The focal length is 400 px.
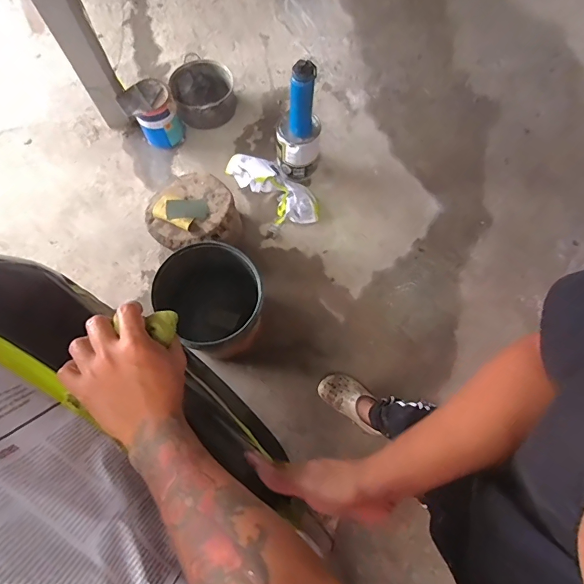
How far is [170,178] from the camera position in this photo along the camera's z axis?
5.323ft

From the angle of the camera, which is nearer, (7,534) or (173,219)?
(7,534)

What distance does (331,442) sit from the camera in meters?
1.244

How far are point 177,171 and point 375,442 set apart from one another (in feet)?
4.119

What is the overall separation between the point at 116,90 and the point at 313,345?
1.198 m

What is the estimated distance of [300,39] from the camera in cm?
195.0

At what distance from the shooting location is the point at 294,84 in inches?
49.98

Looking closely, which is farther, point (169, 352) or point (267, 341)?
point (267, 341)

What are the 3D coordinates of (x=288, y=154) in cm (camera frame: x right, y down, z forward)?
(-1.5, -51.4, 149.3)

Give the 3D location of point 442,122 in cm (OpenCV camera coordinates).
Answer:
(63.8, -71.8, 169.5)

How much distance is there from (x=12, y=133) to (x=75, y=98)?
0.305 m

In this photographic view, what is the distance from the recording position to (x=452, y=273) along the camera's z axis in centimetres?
146.5

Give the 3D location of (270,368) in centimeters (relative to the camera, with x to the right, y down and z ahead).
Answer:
(-6.9, 24.5, 128.6)

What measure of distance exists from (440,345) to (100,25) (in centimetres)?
220.0

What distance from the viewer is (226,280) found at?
119.4 cm

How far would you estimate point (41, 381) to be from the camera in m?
0.388

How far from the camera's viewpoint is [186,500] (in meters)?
0.308

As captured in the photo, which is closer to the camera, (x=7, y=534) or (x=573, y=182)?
(x=7, y=534)

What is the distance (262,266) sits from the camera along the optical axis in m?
1.423

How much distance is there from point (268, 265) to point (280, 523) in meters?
1.159

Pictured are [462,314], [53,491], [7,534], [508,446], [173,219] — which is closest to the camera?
[7,534]

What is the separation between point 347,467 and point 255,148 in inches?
59.86

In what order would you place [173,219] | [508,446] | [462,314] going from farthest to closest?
[462,314], [173,219], [508,446]
